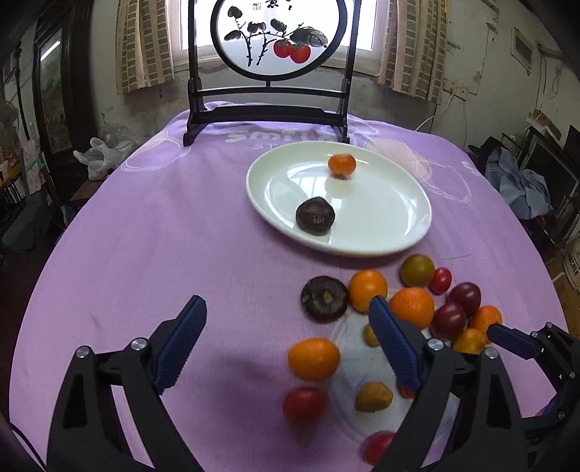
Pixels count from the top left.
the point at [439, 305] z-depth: 0.197 m
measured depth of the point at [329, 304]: 0.183 m
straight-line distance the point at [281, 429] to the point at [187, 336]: 0.114 m
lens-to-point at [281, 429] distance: 0.123 m
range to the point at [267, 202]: 0.279 m
